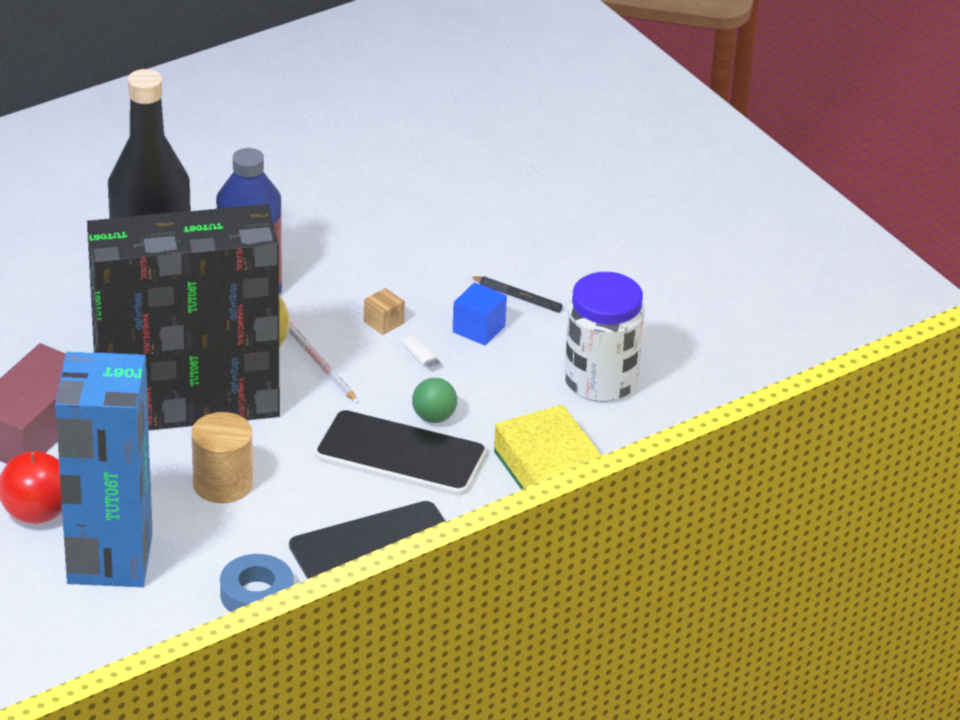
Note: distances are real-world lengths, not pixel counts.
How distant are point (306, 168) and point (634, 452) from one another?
103.3cm

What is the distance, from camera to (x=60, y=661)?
2730mm

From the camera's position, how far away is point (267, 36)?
3487 millimetres

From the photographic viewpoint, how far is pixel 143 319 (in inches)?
113.53

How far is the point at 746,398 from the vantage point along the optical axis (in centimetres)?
239.7

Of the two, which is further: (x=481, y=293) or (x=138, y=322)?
(x=481, y=293)

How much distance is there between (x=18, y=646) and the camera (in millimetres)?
2742

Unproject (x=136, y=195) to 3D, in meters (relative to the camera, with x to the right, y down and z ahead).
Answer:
(-0.314, -0.150, 2.925)

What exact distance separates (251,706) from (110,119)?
48.98 inches

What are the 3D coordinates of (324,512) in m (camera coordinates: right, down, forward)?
(-0.140, 0.138, 2.889)

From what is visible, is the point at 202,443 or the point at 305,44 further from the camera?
the point at 305,44

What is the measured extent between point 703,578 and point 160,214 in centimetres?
69.4

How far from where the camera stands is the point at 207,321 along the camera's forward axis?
2900 mm

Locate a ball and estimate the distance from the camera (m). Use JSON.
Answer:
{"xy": [434, 400], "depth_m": 2.962}

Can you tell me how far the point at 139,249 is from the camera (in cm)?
284.7

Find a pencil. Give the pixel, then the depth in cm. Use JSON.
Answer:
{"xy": [518, 293], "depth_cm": 313.6}

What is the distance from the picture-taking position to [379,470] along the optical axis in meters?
2.925

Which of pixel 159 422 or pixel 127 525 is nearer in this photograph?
pixel 127 525

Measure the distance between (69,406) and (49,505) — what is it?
0.185m
